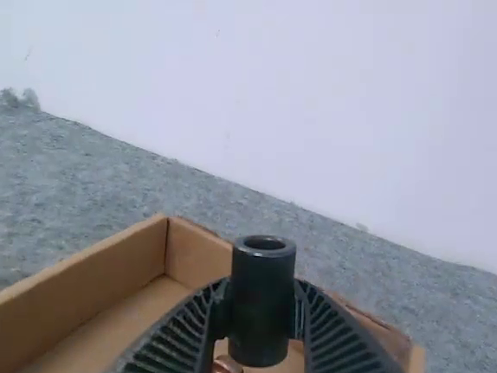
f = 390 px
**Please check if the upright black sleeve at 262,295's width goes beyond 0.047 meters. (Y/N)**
N

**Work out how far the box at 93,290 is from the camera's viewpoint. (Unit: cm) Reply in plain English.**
From where the picture was taken, the box at 93,290 is about 18.6 centimeters away.

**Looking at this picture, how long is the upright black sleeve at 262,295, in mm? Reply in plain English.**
The longest visible dimension of the upright black sleeve at 262,295 is 38 millimeters.

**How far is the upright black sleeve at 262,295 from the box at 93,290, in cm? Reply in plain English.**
The real-world distance between the upright black sleeve at 262,295 and the box at 93,290 is approximately 11.4 centimeters.

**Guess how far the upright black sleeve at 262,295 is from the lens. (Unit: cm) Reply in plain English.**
In camera coordinates, the upright black sleeve at 262,295 has a depth of 11.1 centimeters.

